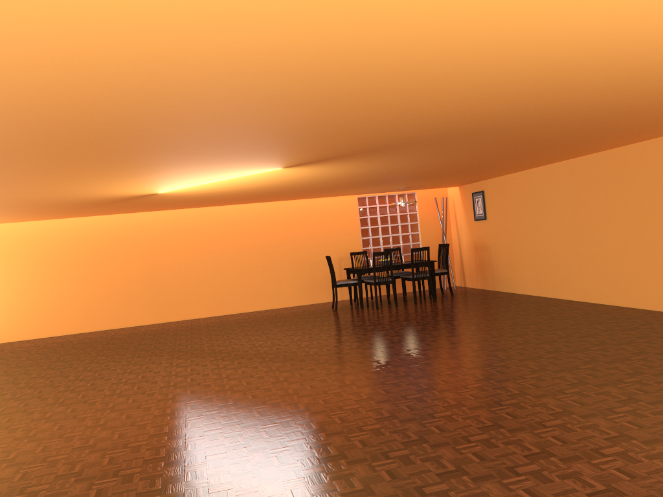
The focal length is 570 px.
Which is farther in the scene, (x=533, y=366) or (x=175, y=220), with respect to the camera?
(x=175, y=220)

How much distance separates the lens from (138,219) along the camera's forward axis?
8.88 metres

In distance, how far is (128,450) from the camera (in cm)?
315

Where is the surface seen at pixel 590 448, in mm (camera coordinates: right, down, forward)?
(1163, 895, 2574)

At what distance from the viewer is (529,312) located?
6458 mm

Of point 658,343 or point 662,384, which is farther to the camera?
point 658,343

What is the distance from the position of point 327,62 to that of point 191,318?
7.45 metres

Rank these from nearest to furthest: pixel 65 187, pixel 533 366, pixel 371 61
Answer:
1. pixel 371 61
2. pixel 533 366
3. pixel 65 187

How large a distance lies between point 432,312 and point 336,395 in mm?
3623

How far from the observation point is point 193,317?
9.07 m

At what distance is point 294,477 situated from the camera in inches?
101

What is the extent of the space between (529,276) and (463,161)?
272cm

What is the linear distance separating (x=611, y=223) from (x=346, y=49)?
17.2 feet

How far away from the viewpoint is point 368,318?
7.29 metres

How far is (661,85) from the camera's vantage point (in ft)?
10.4

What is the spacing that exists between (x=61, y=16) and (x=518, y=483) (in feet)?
7.48

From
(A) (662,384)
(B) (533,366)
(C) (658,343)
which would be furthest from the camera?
(C) (658,343)

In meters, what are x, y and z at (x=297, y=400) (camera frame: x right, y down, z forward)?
(-0.23, 1.01, 3.83)

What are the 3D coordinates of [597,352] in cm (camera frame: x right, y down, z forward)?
(200, 78, 433)

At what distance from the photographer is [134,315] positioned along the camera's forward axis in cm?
886

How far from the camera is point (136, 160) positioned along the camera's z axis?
3925 mm

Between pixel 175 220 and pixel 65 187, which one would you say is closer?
pixel 65 187

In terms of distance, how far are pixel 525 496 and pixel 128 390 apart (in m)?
3.38
